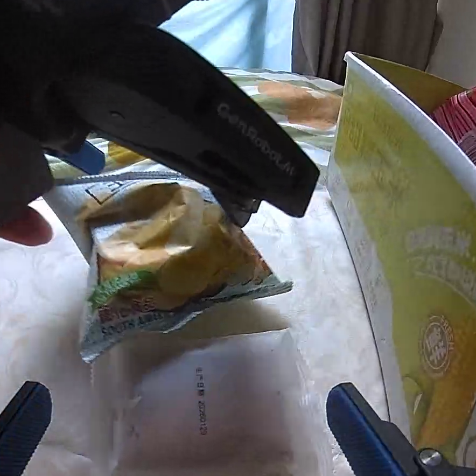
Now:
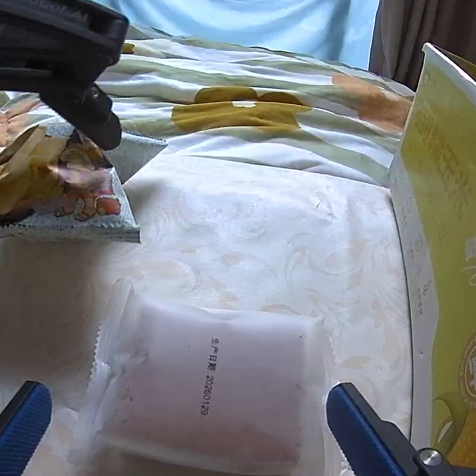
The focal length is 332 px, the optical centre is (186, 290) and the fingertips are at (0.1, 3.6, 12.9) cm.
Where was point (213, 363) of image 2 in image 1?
[201, 389]
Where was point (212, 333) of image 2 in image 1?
[195, 363]
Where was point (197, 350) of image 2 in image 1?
[185, 381]
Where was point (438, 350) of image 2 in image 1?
[397, 334]
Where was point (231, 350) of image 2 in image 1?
[214, 374]
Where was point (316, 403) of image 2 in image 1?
[298, 404]
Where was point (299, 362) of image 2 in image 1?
[275, 372]
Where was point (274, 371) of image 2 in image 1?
[255, 384]
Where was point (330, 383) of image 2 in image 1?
[306, 384]
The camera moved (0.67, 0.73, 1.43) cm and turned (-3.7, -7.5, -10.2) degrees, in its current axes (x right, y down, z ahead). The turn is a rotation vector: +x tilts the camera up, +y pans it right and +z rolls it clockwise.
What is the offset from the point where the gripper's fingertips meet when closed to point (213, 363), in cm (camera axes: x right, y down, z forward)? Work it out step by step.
Same point in image 1: (201, 389)
Lens distortion: small
With the camera's turn undone = (201, 389) rotated by (3.7, 7.5, 10.2) degrees = (228, 372)
Parallax in x = 228 - 213 = 15 px
Pixels from centre = 228 - 186 = 42 px
Depth = (focal length × move right - pixels from centre × move ahead) / parallax = (332 × 0.67 - 42 × 1.43) / 15 = (222.44 - 60.06) / 15 = 162.38 / 15 = 10.8 cm
Right of the camera = (x - centre x) × depth / focal length = (213 - 186) × 10.8 / 332 = 0.9 cm
Down from the camera = (y - centre y) × depth / focal length = (363 - 290) × 10.8 / 332 = 2.4 cm
From the fingertips = (right, down, depth) - fingertips = (0.9, 2.4, 10.8) - (0.1, 3.6, 12.9) = (0.8, -1.2, -2.1) cm
Between the fingers? maybe
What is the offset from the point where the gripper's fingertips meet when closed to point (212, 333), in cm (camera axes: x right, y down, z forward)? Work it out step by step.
Same point in image 1: (195, 363)
Lens distortion: small
With the camera's turn undone = (195, 363) rotated by (3.7, 7.5, 10.2) degrees = (227, 346)
Parallax in x = 227 - 212 = 15 px
Pixels from centre = 227 - 186 = 41 px
Depth = (focal length × move right - pixels from centre × move ahead) / parallax = (332 × 0.67 - 41 × 1.43) / 15 = (222.44 - 58.63) / 15 = 163.81 / 15 = 10.9 cm
Right of the camera = (x - centre x) × depth / focal length = (212 - 186) × 10.9 / 332 = 0.9 cm
Down from the camera = (y - centre y) × depth / focal length = (333 - 290) × 10.9 / 332 = 1.4 cm
From the fingertips = (right, down, depth) - fingertips = (0.9, 1.4, 10.9) - (0.1, 3.6, 12.9) = (0.8, -2.2, -2.0) cm
Between the fingers? no
